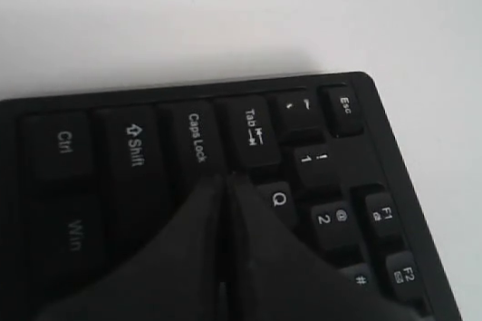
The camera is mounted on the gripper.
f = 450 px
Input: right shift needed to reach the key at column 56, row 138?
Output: No
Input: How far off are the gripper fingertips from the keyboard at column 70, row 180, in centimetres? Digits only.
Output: 4.3
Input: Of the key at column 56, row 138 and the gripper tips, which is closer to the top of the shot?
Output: The key at column 56, row 138
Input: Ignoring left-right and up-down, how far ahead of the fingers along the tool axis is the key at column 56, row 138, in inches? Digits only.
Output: 0.4
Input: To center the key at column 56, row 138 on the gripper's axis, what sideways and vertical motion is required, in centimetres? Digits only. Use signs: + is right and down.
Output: (-4.5, -2.3)
